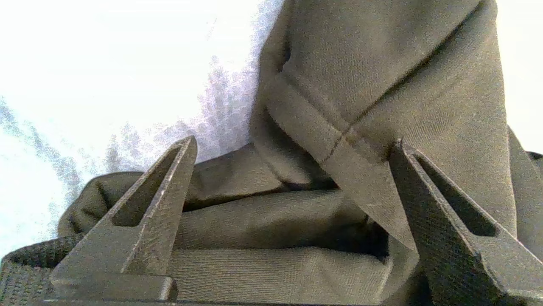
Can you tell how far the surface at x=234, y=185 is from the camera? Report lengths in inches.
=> 5.4 in
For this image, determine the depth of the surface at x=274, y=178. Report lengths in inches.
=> 5.5 in
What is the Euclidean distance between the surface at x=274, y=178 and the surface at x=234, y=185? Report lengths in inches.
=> 0.8 in
